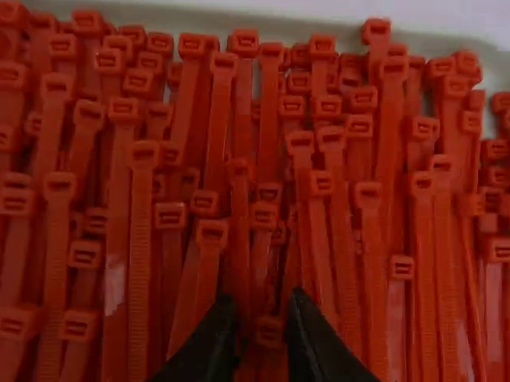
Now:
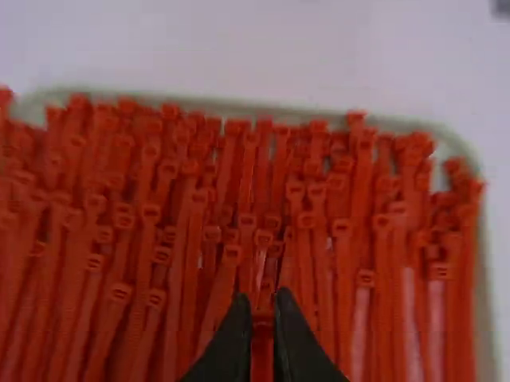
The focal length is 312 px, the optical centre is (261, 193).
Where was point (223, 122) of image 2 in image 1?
[176, 39]
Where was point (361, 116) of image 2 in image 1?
[385, 28]
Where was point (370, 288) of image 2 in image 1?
[406, 281]
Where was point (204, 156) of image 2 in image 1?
[148, 93]
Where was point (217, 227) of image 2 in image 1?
[174, 204]
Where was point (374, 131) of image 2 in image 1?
[404, 50]
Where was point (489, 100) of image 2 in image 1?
out of view
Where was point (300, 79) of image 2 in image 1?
out of view
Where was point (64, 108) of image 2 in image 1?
out of view
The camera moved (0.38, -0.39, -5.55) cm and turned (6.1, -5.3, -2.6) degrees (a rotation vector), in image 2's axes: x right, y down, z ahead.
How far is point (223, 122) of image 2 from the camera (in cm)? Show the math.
In image 1: (176, 39)
Lens distortion: small
With the camera's turn undone = (176, 39) rotated by (-6.1, 5.3, 2.6) degrees = (215, 78)
Shift in y = 78 − 122 = -44 px
Pixels from centre = 78 − 193 = -115 px
Depth = (focal length × move down − pixels from centre × move ahead) / shift = (312 × (-0.39) − (-115) × (-5.55)) / (-44) = (-121.68 − 638.25) / (-44) = -759.93 / (-44) = 17.3 cm
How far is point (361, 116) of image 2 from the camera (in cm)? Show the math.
In image 1: (385, 28)
Lens distortion: small
With the camera's turn undone = (385, 28) rotated by (-6.1, 5.3, 2.6) degrees = (419, 69)
Shift in x = 419 − 361 = 58 px
Pixels from centre = 419 − 261 = 158 px
Depth = (focal length × move right − pixels from centre × move ahead) / shift = (312 × 0.38 − 158 × (-5.55)) / 58 = (118.56 − (-876.9)) / 58 = 995.46 / 58 = 17.2 cm
